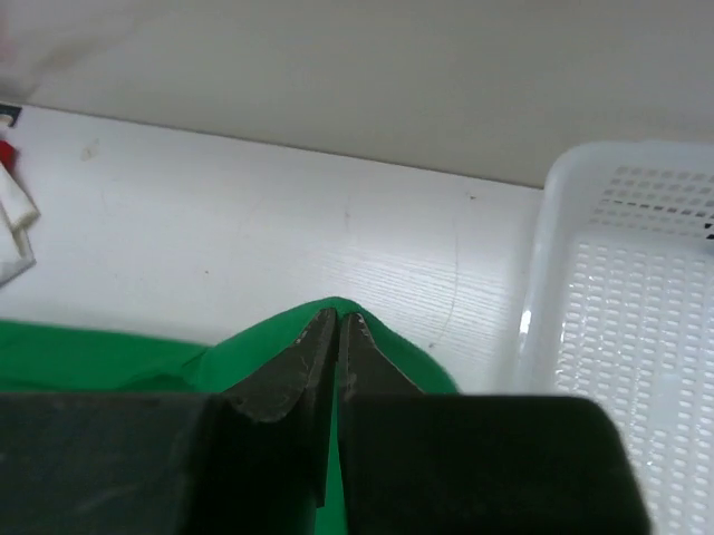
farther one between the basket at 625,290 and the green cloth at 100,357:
green cloth
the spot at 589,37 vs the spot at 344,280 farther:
spot at 344,280
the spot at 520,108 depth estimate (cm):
32.2
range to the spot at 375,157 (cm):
46.5
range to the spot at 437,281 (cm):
44.2
